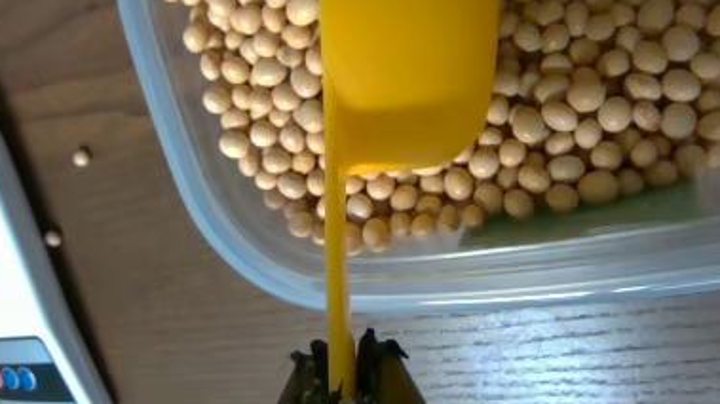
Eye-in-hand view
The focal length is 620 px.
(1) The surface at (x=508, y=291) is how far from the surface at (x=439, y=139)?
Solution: About 3.9 centimetres
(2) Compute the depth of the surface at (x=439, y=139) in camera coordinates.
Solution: About 11.0 centimetres
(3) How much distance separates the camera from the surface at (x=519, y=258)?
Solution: About 12.8 centimetres
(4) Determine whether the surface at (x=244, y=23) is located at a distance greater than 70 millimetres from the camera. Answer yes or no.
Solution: Yes
